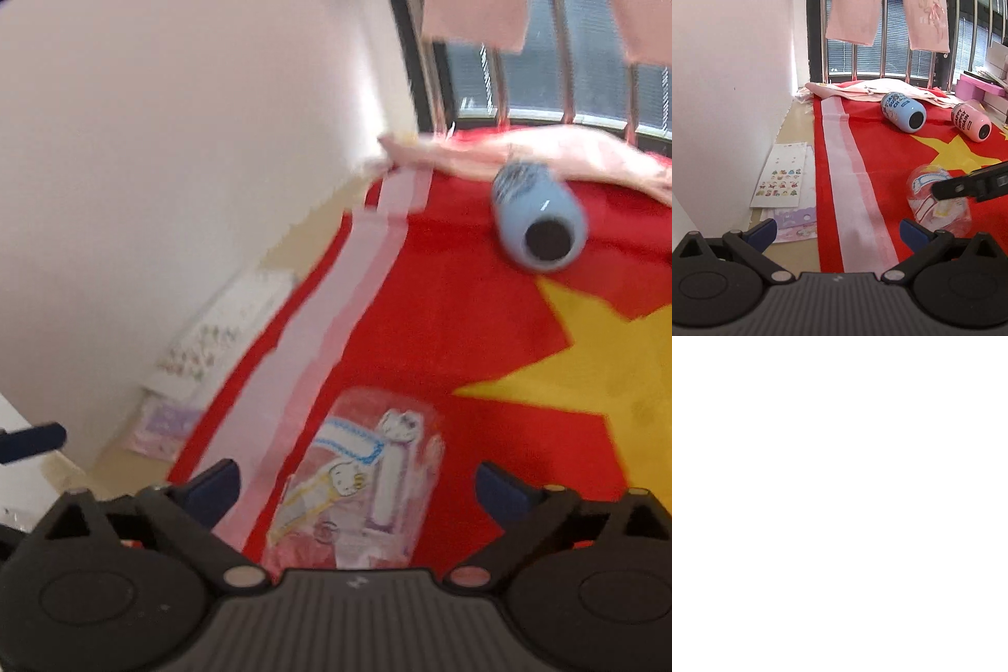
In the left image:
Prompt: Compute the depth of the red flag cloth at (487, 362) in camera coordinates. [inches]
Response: Roughly 9.8 in from the viewpoint.

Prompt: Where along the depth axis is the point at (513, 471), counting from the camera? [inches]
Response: That's 7.3 in.

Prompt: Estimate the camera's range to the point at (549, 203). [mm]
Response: It's 268 mm away.

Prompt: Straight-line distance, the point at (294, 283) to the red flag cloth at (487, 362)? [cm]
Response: My estimate is 21.9 cm.

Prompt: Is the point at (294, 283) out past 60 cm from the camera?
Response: No

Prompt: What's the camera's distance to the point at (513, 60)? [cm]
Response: Around 53.5 cm.

